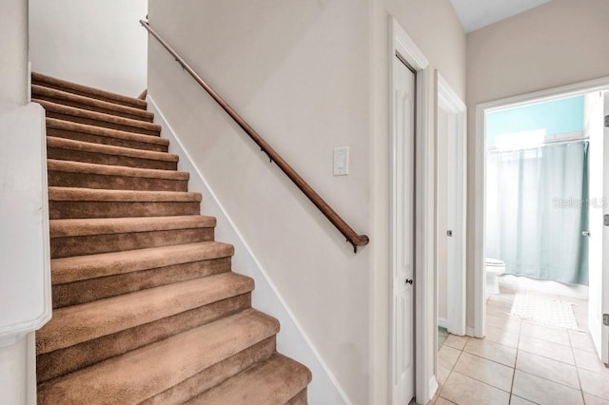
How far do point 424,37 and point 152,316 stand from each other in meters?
2.22

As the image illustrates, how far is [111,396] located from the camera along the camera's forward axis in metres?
1.03

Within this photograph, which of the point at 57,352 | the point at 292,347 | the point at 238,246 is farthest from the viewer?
the point at 238,246

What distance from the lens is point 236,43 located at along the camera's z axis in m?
1.97

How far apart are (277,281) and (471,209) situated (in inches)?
78.7

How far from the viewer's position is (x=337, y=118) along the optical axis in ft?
4.55

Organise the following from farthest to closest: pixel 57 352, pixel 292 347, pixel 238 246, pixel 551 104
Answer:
pixel 551 104 > pixel 238 246 > pixel 292 347 > pixel 57 352

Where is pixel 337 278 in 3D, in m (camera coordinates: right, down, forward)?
(0.16, 0.38, 1.40)

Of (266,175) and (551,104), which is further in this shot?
(551,104)

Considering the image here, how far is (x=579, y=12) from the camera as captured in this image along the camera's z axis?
212 centimetres

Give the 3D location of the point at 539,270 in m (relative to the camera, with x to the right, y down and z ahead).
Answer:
(3.28, 0.95, 3.91)

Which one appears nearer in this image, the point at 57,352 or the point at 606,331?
the point at 57,352

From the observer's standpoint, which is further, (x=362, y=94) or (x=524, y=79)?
(x=524, y=79)

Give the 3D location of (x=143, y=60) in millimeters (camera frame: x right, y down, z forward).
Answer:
(-2343, -2067, 4066)

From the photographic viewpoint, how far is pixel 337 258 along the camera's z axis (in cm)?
139

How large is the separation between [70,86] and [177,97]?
1062mm

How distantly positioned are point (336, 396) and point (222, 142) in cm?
177

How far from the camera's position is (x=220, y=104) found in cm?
198

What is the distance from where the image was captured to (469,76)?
2658 mm

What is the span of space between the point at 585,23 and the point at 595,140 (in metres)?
1.05

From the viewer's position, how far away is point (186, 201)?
86.2 inches

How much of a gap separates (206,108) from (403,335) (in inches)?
85.4

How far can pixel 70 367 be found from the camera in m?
1.12
